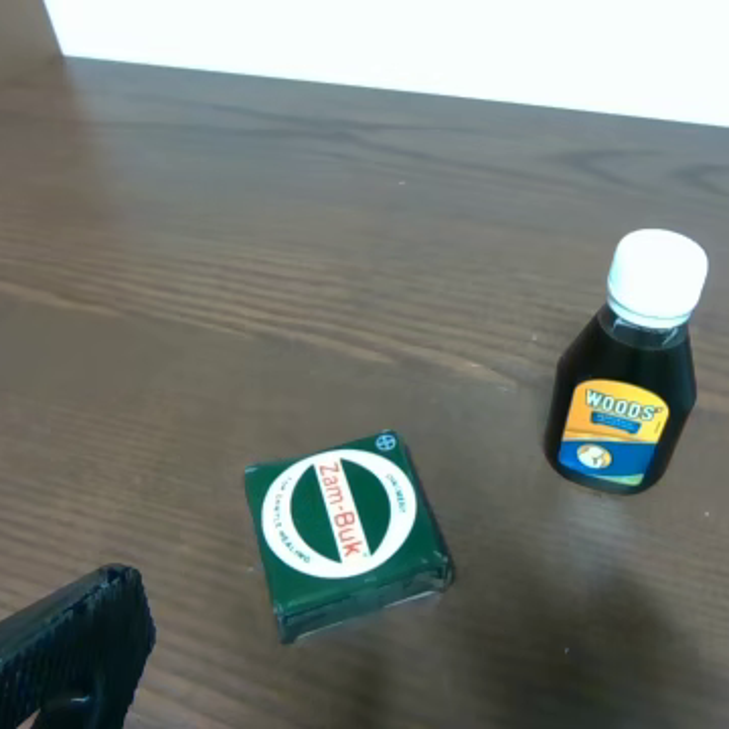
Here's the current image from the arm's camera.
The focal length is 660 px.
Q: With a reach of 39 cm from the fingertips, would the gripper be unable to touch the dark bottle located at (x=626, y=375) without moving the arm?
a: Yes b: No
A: b
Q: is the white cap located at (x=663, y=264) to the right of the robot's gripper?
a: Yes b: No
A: a
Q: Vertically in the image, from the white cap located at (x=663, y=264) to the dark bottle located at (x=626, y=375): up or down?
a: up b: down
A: b
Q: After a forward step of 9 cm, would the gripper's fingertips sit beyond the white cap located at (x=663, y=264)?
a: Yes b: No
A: b
